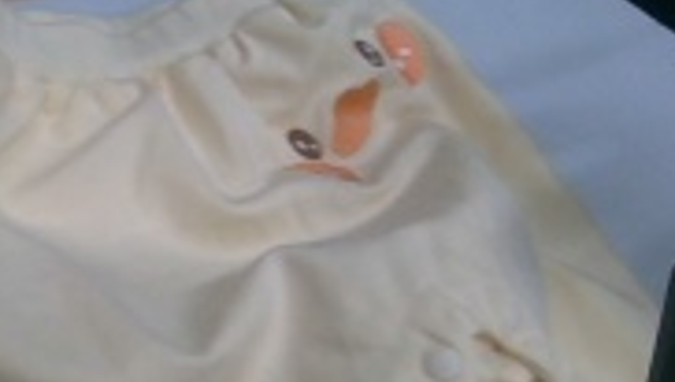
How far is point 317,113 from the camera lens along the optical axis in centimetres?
33.3

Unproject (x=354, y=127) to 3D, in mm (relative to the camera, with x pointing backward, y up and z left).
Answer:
(-341, 26, -5)

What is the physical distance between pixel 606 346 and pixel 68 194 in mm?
197

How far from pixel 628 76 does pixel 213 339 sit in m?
0.398

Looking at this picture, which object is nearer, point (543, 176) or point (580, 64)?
point (543, 176)

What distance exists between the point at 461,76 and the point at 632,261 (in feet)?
0.370

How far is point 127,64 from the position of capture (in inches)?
11.99

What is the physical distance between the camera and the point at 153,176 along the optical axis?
279mm

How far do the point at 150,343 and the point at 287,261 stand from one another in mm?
49

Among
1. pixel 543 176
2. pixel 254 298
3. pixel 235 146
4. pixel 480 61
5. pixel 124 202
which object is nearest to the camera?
pixel 254 298

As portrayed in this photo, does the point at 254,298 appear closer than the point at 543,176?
Yes

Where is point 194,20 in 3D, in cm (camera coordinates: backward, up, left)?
(-33.3, 7.1, 6.0)

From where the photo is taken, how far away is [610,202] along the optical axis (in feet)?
1.377

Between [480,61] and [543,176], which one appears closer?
[543,176]

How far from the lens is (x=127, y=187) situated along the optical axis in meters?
0.272

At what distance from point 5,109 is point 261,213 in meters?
0.095

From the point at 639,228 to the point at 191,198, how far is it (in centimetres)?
23.4

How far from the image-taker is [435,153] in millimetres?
313

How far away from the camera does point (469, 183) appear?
28.5 cm

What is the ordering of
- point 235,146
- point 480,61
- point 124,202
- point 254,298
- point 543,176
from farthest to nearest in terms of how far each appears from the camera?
point 480,61 → point 543,176 → point 235,146 → point 124,202 → point 254,298

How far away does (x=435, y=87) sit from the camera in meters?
0.371

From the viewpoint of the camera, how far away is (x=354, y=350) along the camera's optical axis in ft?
0.697

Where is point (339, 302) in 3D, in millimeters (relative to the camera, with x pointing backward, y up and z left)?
(-220, -30, 0)
